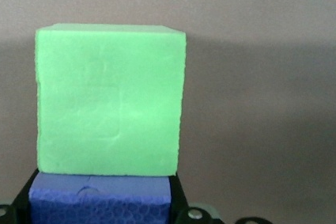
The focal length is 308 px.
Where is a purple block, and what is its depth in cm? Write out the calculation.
Position in the image: (101, 221)
Endpoints: (31, 218), (168, 218)
Apparent size = 168 - 31 = 137 px
Actual size ≈ 5.4 cm
Distance from the camera = focal length * actual size / apparent size = 308 * 5.4 / 137 = 12.1 cm
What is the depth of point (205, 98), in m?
0.184
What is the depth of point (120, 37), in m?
0.116
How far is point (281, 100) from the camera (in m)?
0.185
